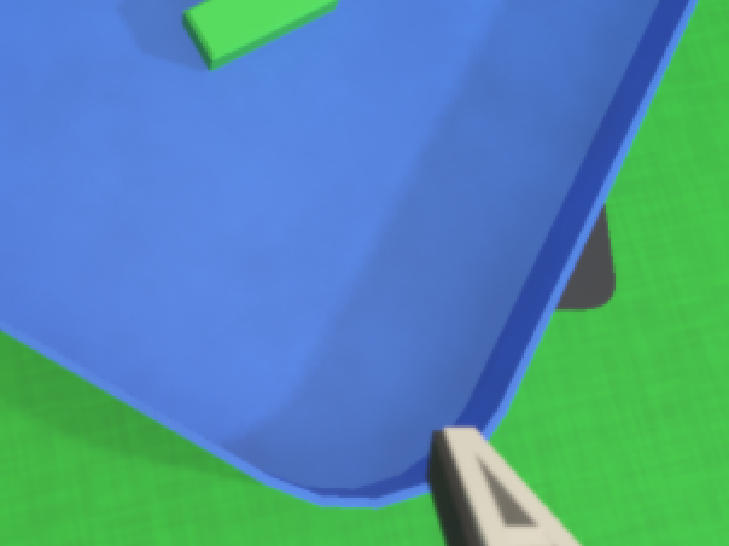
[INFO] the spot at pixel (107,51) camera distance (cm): 31
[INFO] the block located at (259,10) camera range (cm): 31
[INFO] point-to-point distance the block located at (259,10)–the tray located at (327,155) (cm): 6
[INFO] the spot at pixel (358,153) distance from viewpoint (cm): 33
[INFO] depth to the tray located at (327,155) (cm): 32
